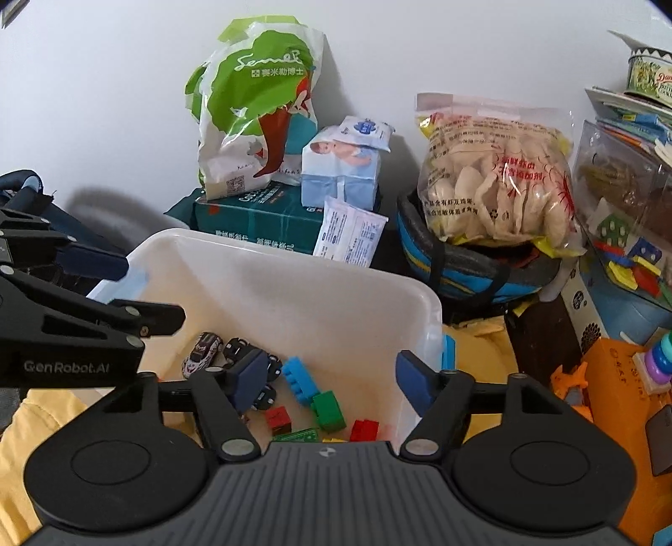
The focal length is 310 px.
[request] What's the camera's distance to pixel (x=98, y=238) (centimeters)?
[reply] 55.1
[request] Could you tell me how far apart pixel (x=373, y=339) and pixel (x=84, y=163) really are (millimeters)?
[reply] 981
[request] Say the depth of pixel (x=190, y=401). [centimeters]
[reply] 8.1
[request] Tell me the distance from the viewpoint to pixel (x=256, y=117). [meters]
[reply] 0.380
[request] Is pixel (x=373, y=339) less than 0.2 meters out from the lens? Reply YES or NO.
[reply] NO
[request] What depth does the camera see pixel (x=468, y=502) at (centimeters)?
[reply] 4.0
